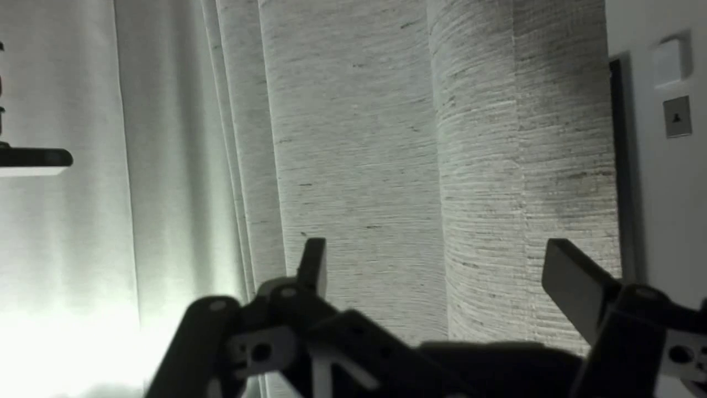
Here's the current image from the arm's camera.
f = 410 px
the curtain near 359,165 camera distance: 357 mm
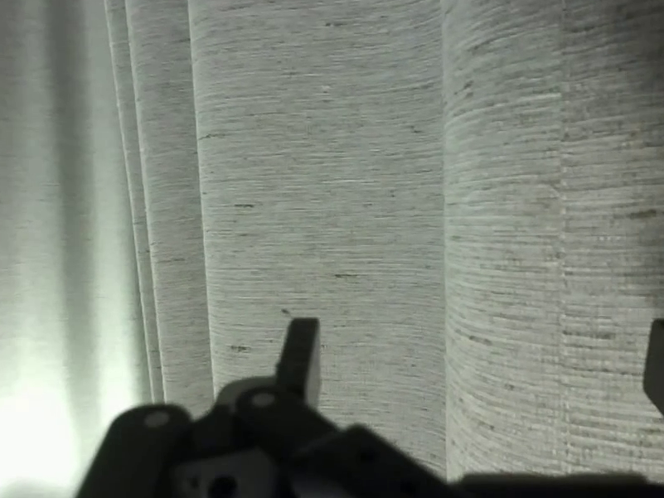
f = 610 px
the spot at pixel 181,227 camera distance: 461 mm
